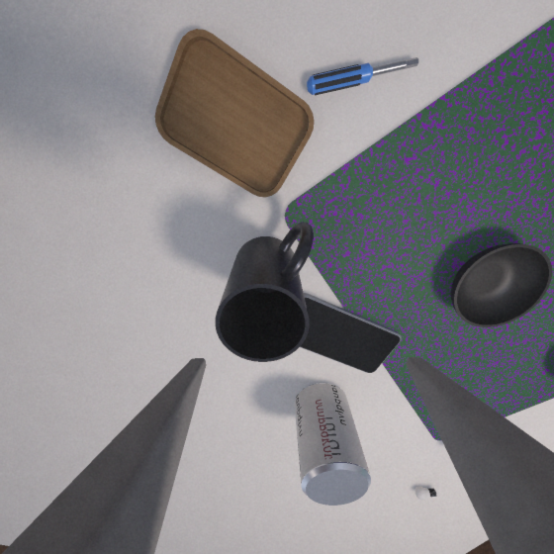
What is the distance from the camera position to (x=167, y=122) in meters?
0.23

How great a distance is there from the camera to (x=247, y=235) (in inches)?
10.82

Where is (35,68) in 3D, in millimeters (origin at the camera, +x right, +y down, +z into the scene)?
(-195, -168, 214)

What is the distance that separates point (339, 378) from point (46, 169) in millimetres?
398

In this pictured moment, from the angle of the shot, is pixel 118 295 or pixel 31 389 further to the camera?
pixel 31 389

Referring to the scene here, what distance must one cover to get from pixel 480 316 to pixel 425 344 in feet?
0.23

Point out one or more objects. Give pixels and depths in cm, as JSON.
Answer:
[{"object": "tray", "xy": [231, 115], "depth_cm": 22.7}, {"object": "screwdriver", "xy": [352, 76], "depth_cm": 20.8}, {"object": "phone", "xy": [347, 336], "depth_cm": 31.9}, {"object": "bowl", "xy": [501, 284], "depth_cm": 29.6}, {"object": "can", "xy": [328, 446], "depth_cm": 28.1}, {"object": "mug", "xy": [266, 311], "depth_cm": 26.2}]

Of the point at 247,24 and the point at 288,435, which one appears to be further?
the point at 288,435

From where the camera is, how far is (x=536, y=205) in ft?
0.86

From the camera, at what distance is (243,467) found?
443mm

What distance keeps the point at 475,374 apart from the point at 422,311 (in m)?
0.14

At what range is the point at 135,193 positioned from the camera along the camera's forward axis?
0.26 m

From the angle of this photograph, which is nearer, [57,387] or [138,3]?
[138,3]

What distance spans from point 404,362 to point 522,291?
0.497 ft

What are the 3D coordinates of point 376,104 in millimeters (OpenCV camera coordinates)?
(85, -148, 227)

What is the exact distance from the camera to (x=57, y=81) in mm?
218

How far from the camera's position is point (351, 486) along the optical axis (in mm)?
277

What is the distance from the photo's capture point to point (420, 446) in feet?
1.40
